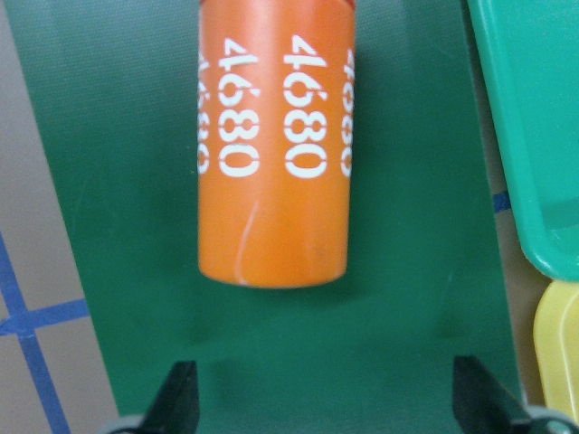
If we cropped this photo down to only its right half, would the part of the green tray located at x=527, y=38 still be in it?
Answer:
yes
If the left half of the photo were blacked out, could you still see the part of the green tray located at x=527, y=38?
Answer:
yes
